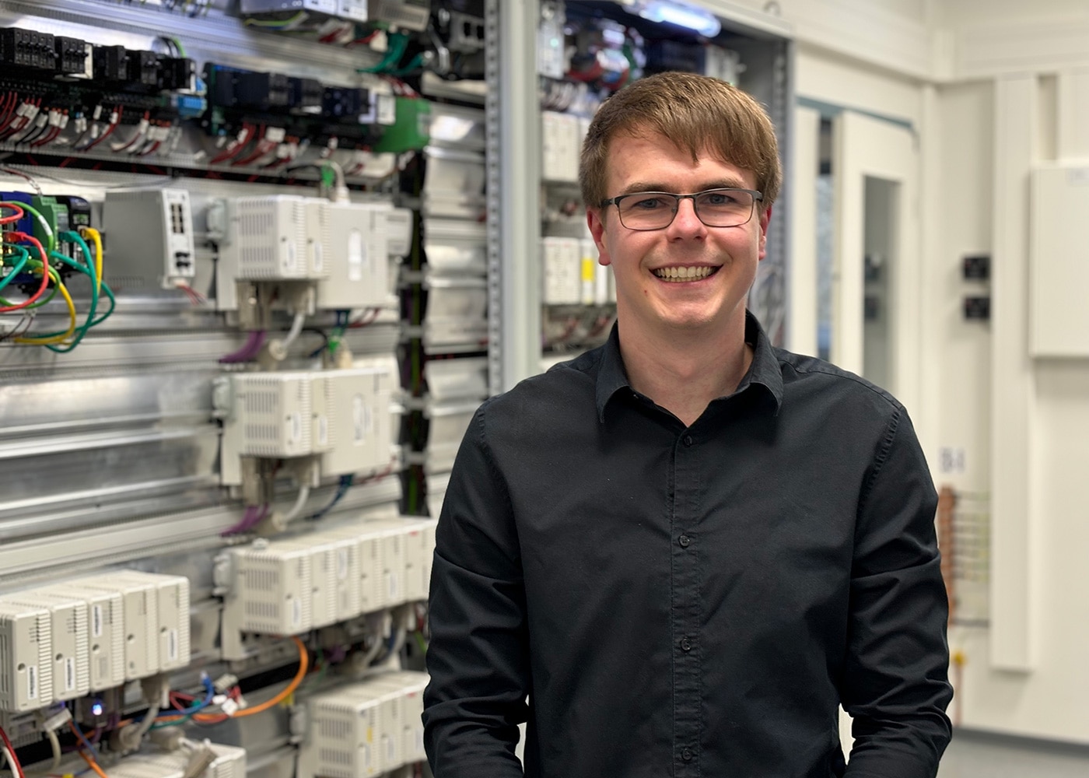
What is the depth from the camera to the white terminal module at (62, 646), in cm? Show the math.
Opposite edges: (56, 593), (56, 700)
True size parallel to the image plane ≈ 17.3 cm
Size in the image = 700 − 593 = 107 px
Focal length ≈ 1270 px
Distance from the camera = focal length × true size ÷ size in the image = 1270 × 17.3 ÷ 107 = 205.3 cm
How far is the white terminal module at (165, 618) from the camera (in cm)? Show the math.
Opposite edges: (136, 571), (178, 668)
True size parallel to the image plane ≈ 18.5 cm
Size in the image = √((178 − 136)² + (668 − 571)²) = 106 px
Distance from the camera = focal length × true size ÷ size in the image = 1270 × 18.5 ÷ 106 = 221.7 cm
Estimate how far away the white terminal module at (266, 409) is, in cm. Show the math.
Opposite edges: (272, 371), (272, 457)
True size parallel to the image plane ≈ 16.9 cm
Size in the image = 457 − 371 = 86 px
Distance from the camera = focal length × true size ÷ size in the image = 1270 × 16.9 ÷ 86 = 249.6 cm
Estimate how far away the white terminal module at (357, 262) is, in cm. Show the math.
Opposite edges: (352, 203), (352, 308)
True size parallel to the image plane ≈ 22.1 cm
Size in the image = 308 − 203 = 105 px
Distance from the camera = focal length × true size ÷ size in the image = 1270 × 22.1 ÷ 105 = 267.3 cm
